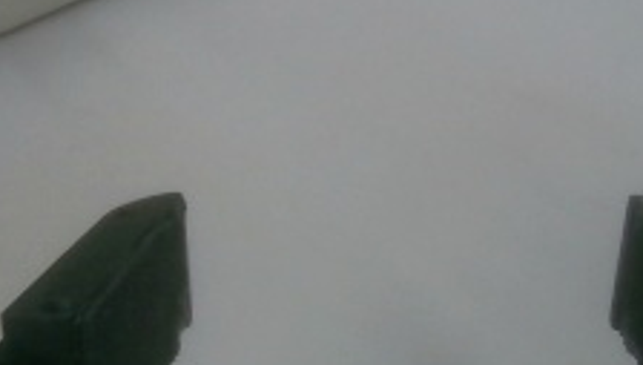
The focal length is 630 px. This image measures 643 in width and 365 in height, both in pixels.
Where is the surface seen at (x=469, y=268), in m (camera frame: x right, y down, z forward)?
(0.052, 0.030, 0.216)

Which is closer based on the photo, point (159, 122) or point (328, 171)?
point (328, 171)

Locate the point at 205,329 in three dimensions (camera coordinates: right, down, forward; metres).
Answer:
(-0.040, 0.050, 0.215)

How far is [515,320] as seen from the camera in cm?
20.0

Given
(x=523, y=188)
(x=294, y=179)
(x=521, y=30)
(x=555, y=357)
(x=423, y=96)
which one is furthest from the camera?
(x=521, y=30)

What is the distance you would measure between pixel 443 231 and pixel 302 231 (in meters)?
0.053

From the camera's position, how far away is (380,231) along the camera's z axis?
233 millimetres

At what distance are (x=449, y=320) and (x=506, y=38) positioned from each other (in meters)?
0.158

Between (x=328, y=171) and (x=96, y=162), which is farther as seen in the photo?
(x=96, y=162)

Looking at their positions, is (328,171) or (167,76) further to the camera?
(167,76)

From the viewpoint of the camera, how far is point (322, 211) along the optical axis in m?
0.243

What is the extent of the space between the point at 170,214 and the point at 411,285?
5.45 inches

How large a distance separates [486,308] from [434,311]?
0.017m

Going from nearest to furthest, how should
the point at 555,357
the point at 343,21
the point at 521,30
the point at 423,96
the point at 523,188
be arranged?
1. the point at 555,357
2. the point at 523,188
3. the point at 423,96
4. the point at 521,30
5. the point at 343,21

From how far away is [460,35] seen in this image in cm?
30.9

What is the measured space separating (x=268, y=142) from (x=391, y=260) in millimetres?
84

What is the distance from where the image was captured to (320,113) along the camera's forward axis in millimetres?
282

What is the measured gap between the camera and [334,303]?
214 mm

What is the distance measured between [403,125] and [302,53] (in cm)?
7.5

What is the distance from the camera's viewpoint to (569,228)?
0.727 ft

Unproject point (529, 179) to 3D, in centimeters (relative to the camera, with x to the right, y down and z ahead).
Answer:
(8.1, -0.1, 23.9)

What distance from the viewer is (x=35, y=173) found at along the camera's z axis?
0.925 ft

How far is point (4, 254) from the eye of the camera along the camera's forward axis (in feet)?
0.827
